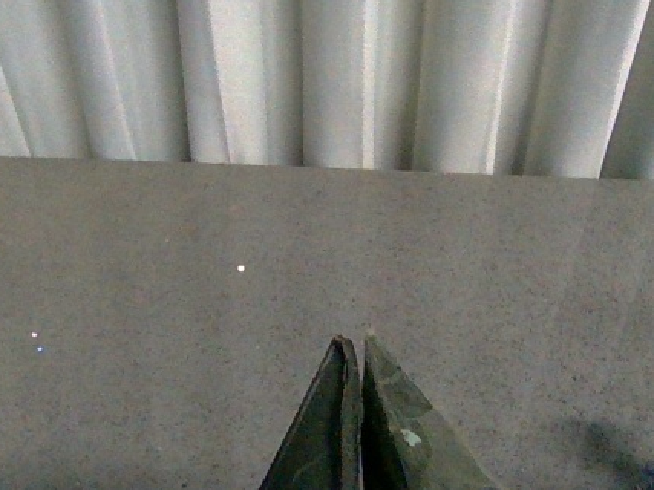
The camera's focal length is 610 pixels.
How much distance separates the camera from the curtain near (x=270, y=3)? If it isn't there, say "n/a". 24.1 inches
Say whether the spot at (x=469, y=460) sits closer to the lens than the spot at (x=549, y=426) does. yes
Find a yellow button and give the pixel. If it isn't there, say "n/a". n/a
